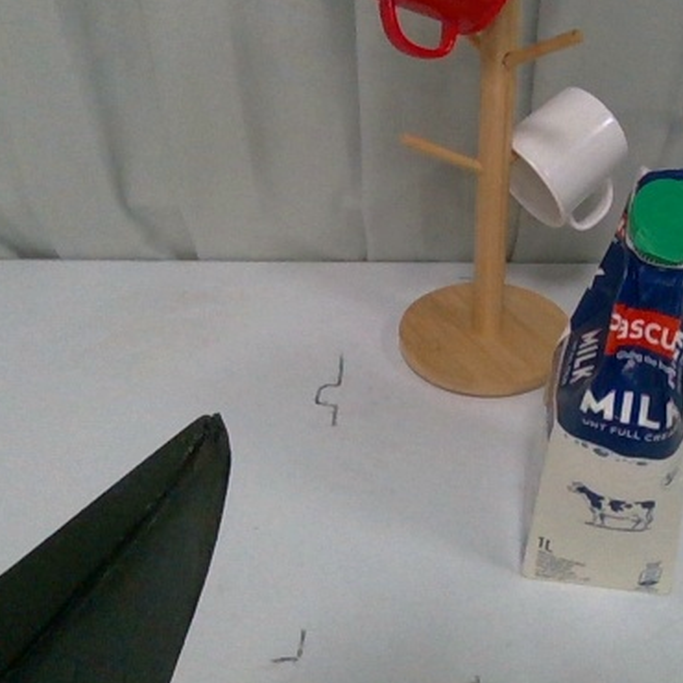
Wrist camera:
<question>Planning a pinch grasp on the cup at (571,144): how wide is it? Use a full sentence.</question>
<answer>The cup at (571,144) is approximately 8.6 centimetres in width.</answer>
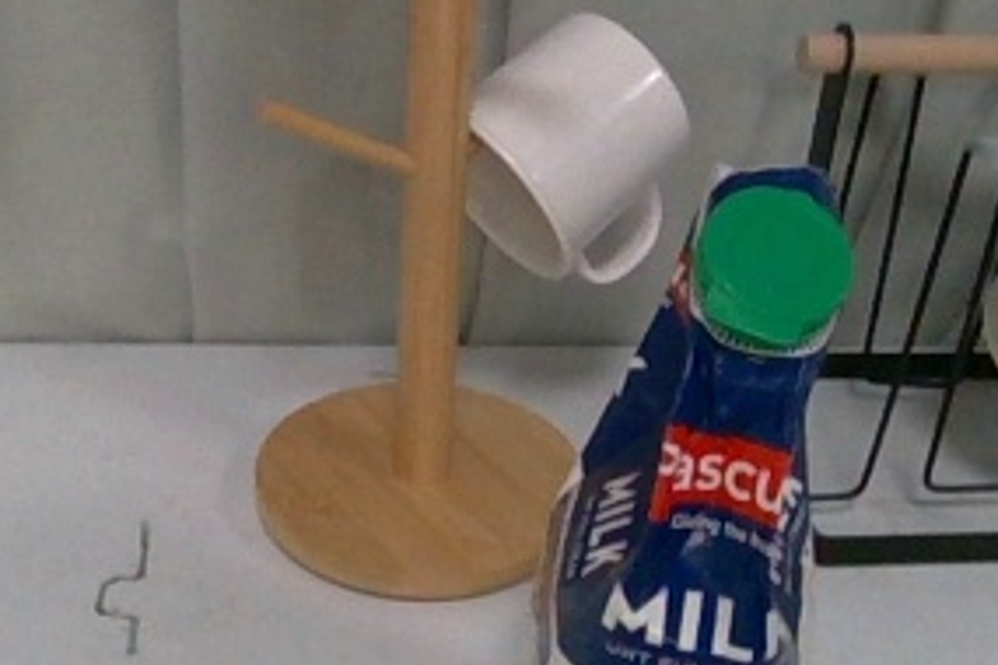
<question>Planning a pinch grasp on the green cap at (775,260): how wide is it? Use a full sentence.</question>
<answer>The green cap at (775,260) is approximately 2.9 centimetres in width.</answer>
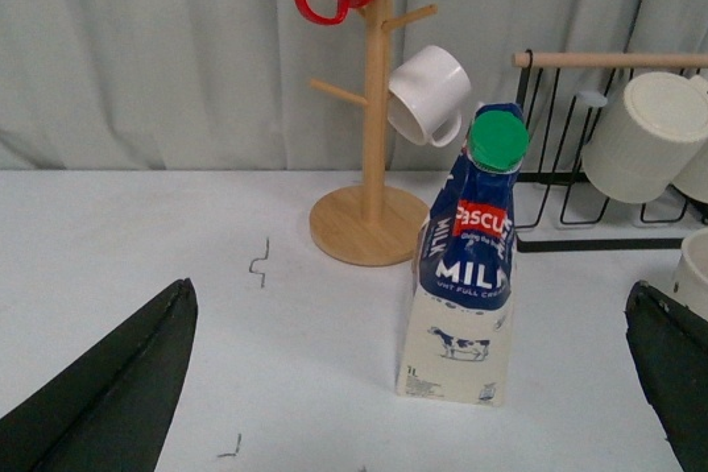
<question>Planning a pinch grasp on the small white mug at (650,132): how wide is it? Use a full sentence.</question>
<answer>The small white mug at (650,132) is approximately 7.8 centimetres in width.</answer>
